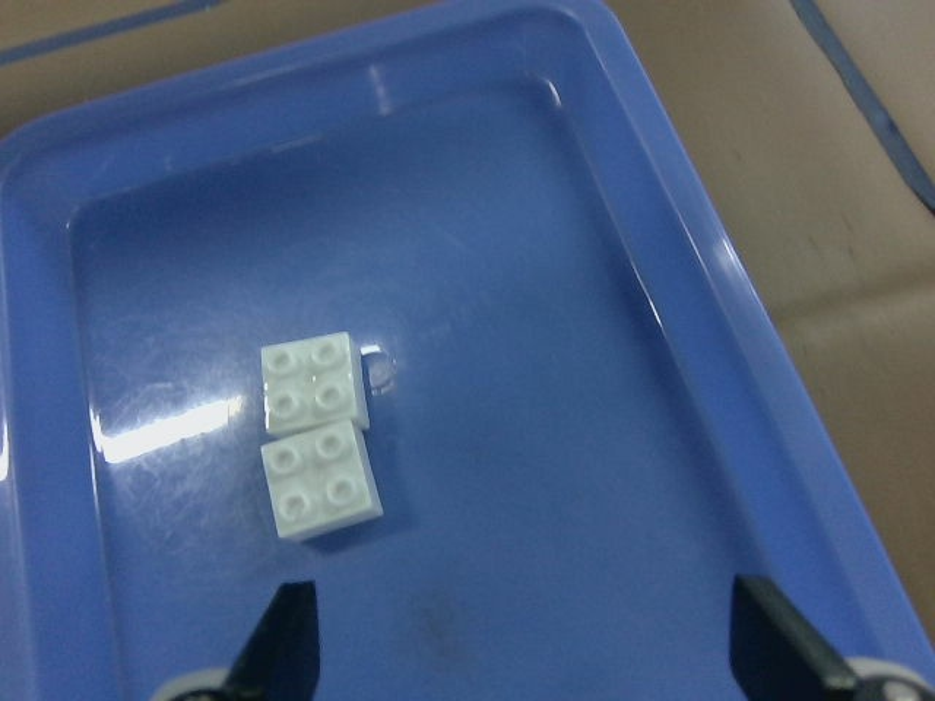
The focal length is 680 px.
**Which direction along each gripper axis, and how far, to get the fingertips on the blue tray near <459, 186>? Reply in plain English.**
Measured from the fingertips in the tool frame, the blue tray near <459, 186> lies 1.7 centimetres to the left, 11.2 centimetres up and 13.7 centimetres forward.

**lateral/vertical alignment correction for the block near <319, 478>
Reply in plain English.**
Aiming the tool tip at the block near <319, 478> without moving forward requires 6.2 centimetres to the left and 0.8 centimetres up.

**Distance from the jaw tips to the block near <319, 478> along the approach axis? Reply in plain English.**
Measured along the approach axis, the fingertips are short of the block near <319, 478> by 6.7 centimetres.

